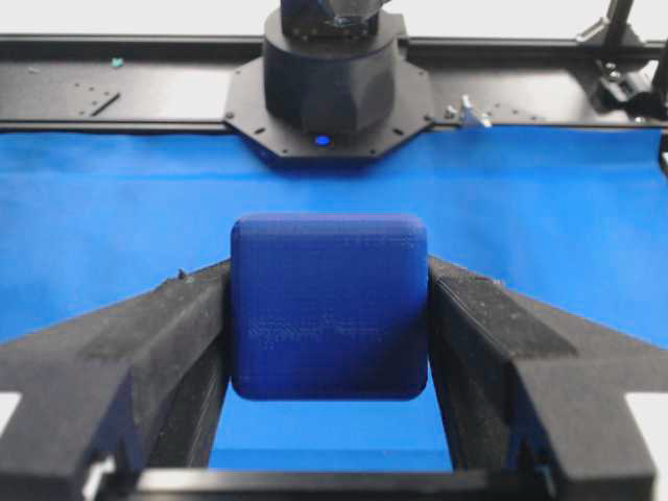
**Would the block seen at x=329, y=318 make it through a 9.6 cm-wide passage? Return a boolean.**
true

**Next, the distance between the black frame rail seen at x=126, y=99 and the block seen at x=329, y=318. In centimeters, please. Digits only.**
61.7

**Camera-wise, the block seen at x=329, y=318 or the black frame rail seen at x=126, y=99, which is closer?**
block

